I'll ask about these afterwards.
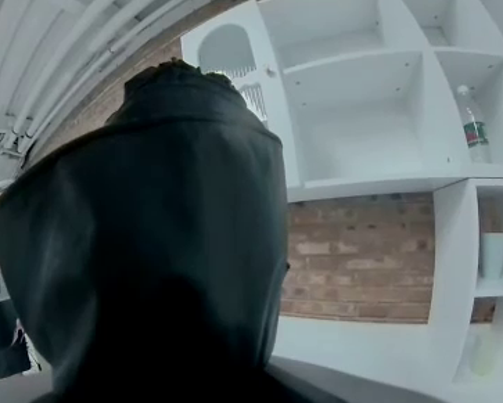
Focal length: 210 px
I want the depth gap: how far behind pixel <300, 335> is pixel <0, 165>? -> 106.5 cm
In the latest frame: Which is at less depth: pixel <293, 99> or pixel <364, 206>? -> pixel <293, 99>
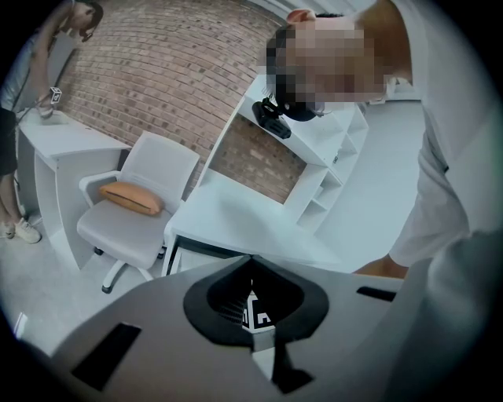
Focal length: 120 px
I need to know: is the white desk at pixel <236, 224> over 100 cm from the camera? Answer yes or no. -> no
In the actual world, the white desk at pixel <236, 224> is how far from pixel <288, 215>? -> 59.6 cm
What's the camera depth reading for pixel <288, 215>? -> 91.3 cm
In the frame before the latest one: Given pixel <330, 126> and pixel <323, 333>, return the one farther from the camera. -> pixel <330, 126>
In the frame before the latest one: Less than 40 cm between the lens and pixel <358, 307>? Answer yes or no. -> no
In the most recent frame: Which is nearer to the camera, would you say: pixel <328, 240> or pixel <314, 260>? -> pixel <314, 260>
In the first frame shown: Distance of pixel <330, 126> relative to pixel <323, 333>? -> 67.9 cm
